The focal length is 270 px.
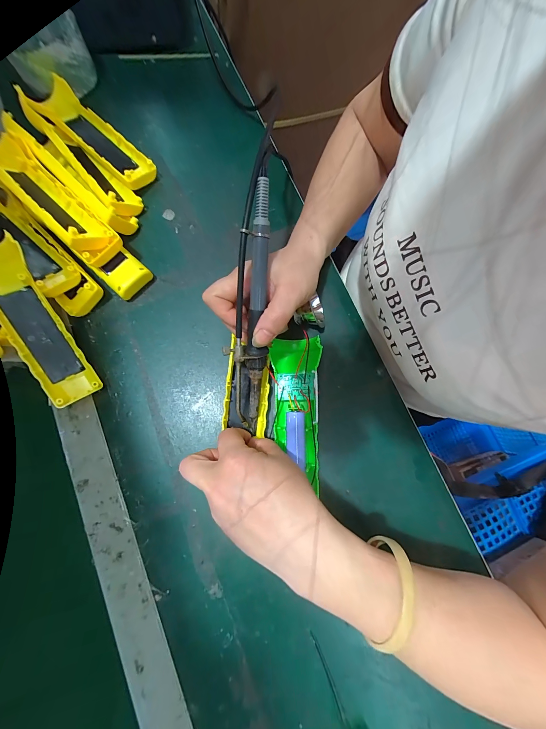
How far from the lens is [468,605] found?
7.57 inches

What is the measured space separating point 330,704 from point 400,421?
0.854 ft

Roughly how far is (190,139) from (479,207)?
0.371 m

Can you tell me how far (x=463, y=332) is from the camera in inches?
7.30

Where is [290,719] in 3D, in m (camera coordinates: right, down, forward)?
(0.016, 0.309, 0.237)

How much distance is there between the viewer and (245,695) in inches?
9.43

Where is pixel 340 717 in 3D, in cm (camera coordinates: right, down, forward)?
(6.0, 31.0, 23.9)

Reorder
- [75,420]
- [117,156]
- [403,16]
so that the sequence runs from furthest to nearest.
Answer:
[403,16]
[117,156]
[75,420]

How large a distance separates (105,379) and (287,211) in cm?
27.9

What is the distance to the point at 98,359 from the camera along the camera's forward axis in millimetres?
291

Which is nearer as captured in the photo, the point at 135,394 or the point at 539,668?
the point at 539,668

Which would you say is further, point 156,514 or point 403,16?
point 403,16

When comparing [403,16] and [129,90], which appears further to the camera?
[403,16]

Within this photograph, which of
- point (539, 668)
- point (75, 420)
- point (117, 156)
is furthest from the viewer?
point (117, 156)

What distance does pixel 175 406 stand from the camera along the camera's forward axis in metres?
0.282

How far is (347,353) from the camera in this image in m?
0.299

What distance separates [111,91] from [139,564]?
0.628 metres

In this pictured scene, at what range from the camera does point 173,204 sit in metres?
0.329

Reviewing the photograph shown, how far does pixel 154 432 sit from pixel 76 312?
151 mm

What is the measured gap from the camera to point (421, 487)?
0.274m

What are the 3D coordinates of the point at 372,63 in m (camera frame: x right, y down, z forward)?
(0.272, -0.826, 0.744)

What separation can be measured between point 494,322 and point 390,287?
0.250 ft

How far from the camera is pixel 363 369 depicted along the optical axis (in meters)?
0.298
